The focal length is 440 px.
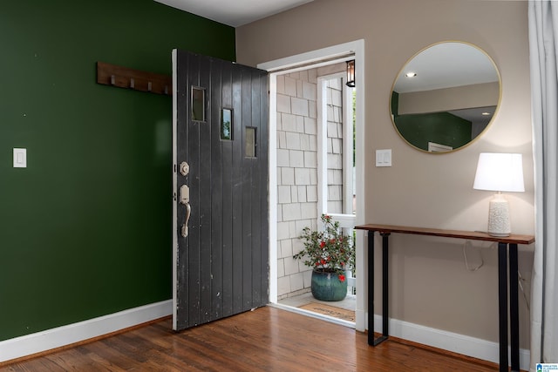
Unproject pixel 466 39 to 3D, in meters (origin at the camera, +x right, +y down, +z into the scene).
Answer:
(1.18, -0.93, 2.76)

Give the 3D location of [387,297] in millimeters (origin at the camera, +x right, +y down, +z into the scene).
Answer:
(763, 785, 3062)

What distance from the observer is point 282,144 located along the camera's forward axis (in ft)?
14.2

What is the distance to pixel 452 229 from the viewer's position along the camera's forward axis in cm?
281

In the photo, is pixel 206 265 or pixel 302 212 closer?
pixel 206 265

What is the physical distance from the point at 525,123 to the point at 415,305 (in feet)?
4.50

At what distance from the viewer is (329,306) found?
13.6ft

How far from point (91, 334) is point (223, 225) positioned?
122 cm

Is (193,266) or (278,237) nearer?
(193,266)

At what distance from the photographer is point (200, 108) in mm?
3316

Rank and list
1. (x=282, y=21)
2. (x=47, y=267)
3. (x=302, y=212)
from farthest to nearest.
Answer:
(x=302, y=212)
(x=282, y=21)
(x=47, y=267)

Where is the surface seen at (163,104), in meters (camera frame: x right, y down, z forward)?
(-0.94, -0.67, 3.54)

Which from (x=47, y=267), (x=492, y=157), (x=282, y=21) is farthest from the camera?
(x=282, y=21)

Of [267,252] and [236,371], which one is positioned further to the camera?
[267,252]

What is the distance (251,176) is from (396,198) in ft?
4.12

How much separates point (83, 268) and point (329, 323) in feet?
6.14

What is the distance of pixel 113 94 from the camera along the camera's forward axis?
3234 mm

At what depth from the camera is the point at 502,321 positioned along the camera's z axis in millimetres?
2396

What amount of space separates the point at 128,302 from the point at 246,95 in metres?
1.91

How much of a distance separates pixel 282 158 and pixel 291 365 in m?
2.16

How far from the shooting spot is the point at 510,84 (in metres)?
2.60

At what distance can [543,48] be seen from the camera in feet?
7.79

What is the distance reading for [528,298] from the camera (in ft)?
8.29
